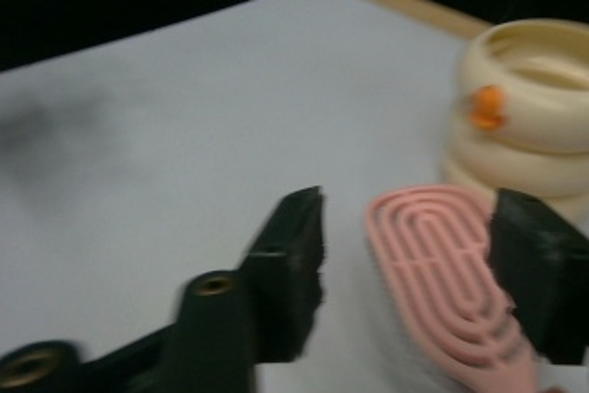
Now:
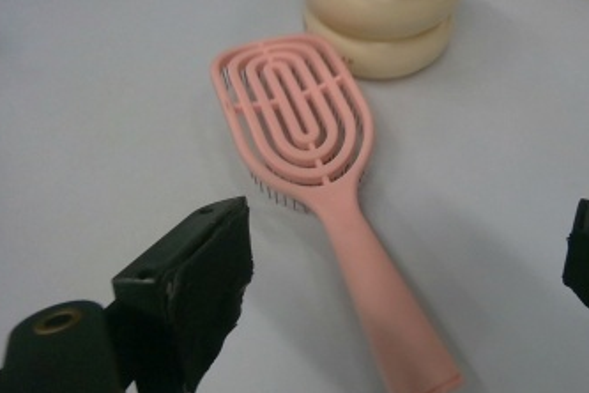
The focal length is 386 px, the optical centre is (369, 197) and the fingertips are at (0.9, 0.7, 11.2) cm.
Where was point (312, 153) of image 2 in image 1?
[478, 325]
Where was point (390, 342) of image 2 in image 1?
out of view
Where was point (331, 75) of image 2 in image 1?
[489, 233]
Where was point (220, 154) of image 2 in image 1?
[360, 310]
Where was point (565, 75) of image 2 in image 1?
out of view
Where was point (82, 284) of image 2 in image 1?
out of view
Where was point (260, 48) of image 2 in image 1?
[408, 197]
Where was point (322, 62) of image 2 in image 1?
[477, 219]
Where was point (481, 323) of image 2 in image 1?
out of view
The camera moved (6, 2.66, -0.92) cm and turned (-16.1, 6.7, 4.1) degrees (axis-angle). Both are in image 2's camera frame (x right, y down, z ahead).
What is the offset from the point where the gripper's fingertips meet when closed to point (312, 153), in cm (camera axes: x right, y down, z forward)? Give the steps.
Match in image 1: (478, 325)
Lens distortion: small
Corrected for the turn = (478, 325) rotated by (16.1, -6.7, -4.1) degrees = (431, 205)
Disparity in x = 431 - 312 = 119 px
Pixels from centre = 431 - 369 = 62 px
Depth = (focal length · move right - pixels from centre · move ahead) / disparity = (386 · 6 - 62 · (-0.92)) / 119 = (2316 - (-57.04)) / 119 = 2373.04 / 119 = 19.9 cm
Right of the camera = (x - centre x) · depth / focal length = (312 - 369) · 19.9 / 386 = -2.9 cm
Down from the camera = (y - centre y) · depth / focal length = (153 - 197) · 19.9 / 386 = -2.3 cm
Offset = (right, down, depth) - fingertips = (-2.9, -2.3, 19.9) - (0.9, 0.7, 11.2) = (-3.8, -3.0, 8.7) cm
Between the fingers? no
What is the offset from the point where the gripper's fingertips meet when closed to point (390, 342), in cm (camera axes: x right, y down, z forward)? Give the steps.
Match in image 1: out of view, so can't triangulate
Depth ≈ 15.7 cm
Right of the camera = (x - centre x) · depth / focal length = (390 - 369) · 15.7 / 386 = 0.9 cm
Down from the camera = (y - centre y) · depth / focal length = (342 - 197) · 15.7 / 386 = 5.9 cm
Offset = (right, down, depth) - fingertips = (0.9, 5.9, 15.7) - (0.9, 0.7, 11.2) = (0.0, 5.2, 4.5) cm
Between the fingers? no
